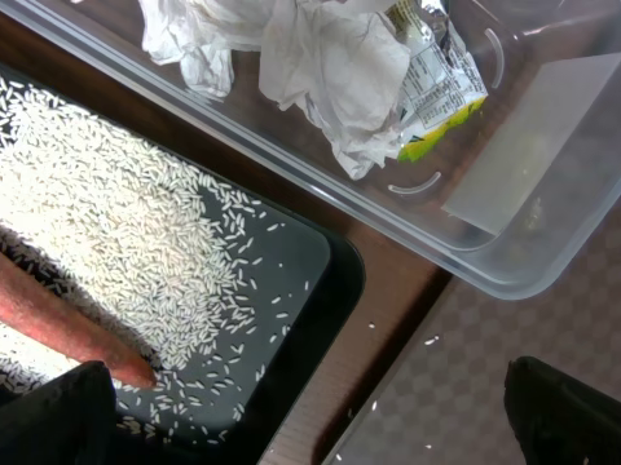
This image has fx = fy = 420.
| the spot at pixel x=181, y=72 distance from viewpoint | 7.9 inches |
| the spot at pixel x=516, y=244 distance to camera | 6.5 inches |
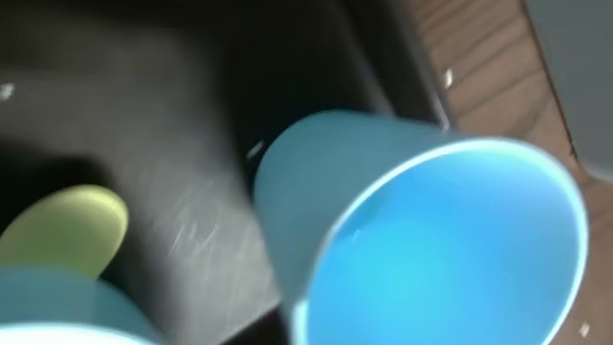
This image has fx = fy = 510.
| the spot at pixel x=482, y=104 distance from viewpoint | 8.3 inches |
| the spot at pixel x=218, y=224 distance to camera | 7.3 inches |
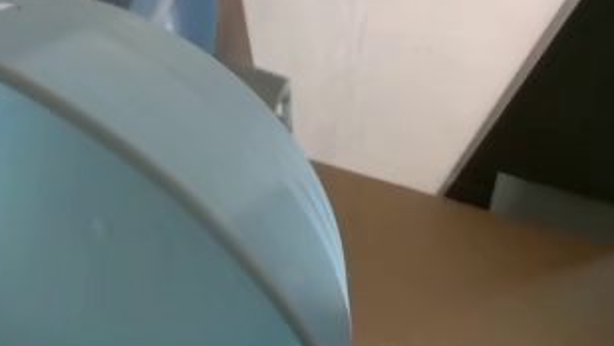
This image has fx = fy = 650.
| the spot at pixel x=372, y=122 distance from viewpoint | 41.6 inches |
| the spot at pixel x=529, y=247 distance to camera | 49.5 inches |
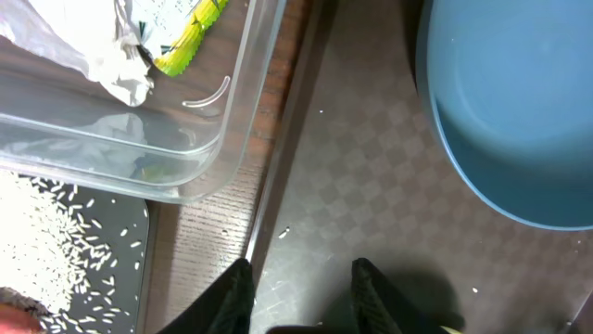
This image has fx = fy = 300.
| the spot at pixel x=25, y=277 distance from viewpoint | 7.5 inches |
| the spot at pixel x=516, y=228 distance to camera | 8.8 inches |
